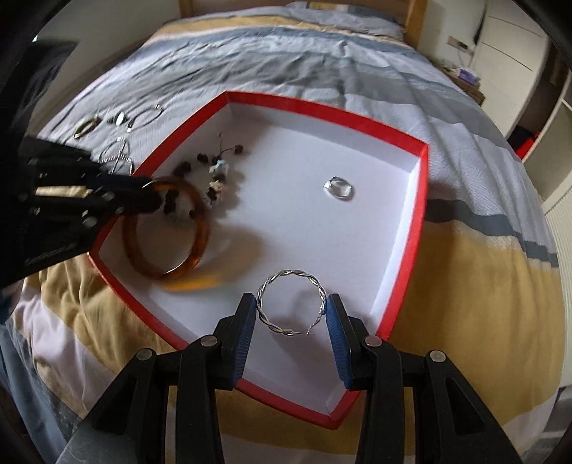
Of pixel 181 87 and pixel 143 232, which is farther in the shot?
pixel 181 87

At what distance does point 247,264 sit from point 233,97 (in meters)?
0.174

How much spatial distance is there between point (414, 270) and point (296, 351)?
3.70 inches

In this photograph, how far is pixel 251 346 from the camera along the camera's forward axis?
0.399 feet

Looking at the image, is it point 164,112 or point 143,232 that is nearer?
point 143,232

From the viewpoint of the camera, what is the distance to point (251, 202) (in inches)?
6.44

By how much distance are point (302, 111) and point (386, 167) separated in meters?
0.092

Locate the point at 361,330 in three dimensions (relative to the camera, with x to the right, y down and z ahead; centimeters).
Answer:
(3.0, 3.8, 8.6)

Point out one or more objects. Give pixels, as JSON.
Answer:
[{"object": "twisted hoop", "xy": [291, 303]}]

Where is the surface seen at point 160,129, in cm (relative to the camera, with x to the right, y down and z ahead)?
(-17.0, -14.9, 22.2)

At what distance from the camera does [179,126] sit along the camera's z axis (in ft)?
0.524

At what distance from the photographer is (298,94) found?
0.239 m

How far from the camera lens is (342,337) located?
0.081m

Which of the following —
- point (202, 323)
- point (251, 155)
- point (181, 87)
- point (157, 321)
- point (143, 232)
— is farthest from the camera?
point (181, 87)

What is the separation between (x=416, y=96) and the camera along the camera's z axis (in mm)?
268

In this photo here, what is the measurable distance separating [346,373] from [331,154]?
17.3 centimetres

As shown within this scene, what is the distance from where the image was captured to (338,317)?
9.4 centimetres

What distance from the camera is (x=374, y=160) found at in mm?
181
